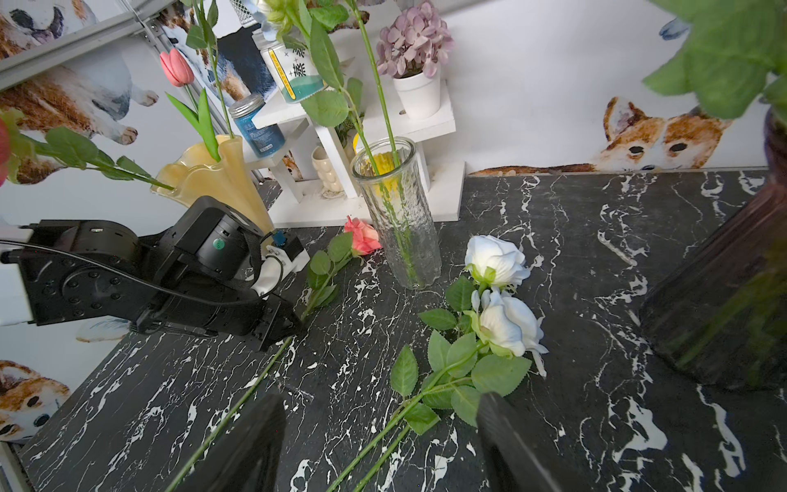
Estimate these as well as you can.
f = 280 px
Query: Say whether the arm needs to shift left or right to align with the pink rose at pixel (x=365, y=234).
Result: left
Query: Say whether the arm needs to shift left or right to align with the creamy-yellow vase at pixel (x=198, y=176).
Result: left
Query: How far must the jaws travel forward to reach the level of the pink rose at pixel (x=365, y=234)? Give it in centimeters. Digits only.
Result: 39
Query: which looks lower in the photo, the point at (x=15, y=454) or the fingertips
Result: The point at (x=15, y=454)
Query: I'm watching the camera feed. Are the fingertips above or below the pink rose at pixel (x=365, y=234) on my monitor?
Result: Below
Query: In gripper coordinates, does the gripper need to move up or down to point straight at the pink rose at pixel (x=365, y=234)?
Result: down
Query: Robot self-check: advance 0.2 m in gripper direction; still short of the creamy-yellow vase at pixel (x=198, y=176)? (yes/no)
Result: Yes
